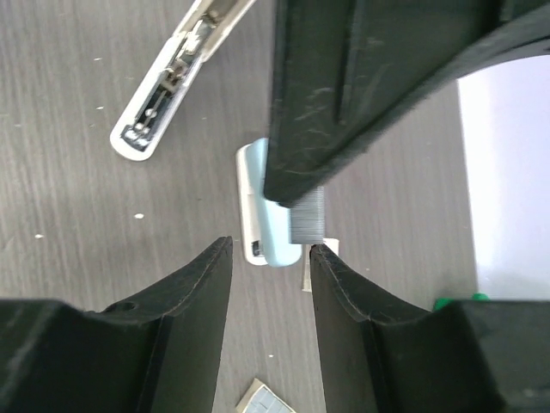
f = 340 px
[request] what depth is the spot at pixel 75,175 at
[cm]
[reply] around 22.4 cm
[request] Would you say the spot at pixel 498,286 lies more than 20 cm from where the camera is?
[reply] yep
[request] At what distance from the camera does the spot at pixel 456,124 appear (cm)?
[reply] around 52.8 cm
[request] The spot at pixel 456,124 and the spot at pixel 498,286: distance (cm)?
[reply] around 27.6 cm
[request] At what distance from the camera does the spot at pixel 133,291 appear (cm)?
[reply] around 24.2 cm
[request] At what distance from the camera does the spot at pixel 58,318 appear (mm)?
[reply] around 37 mm
